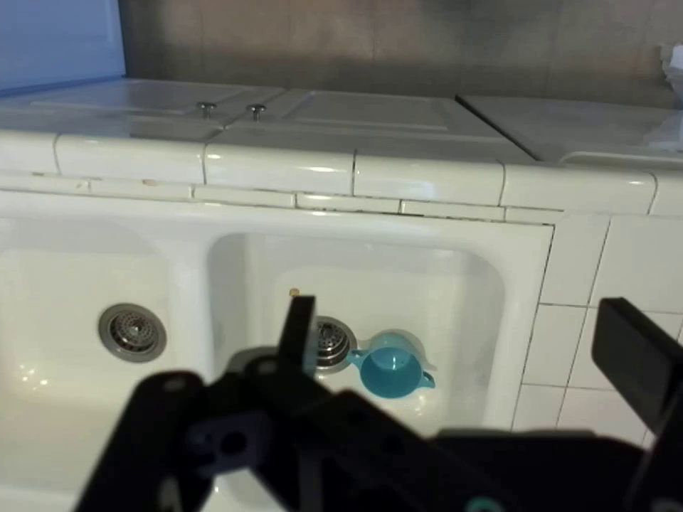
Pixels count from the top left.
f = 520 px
depth of the metal drain at (x=332, y=342)	85.2 cm
the turquoise cup at (x=391, y=373) range from camera	84.1 cm
the white double sink at (x=191, y=305) z distance from camera	67.0 cm
nearest to cam (the spot at pixel (x=256, y=117)|the spot at pixel (x=94, y=326))	The spot at pixel (x=256, y=117)
deeper of the spot at pixel (x=572, y=92) and the spot at pixel (x=346, y=317)	The spot at pixel (x=572, y=92)
the spot at pixel (x=358, y=143) depth	60.9 cm
depth of the spot at pixel (x=80, y=244)	85.8 cm
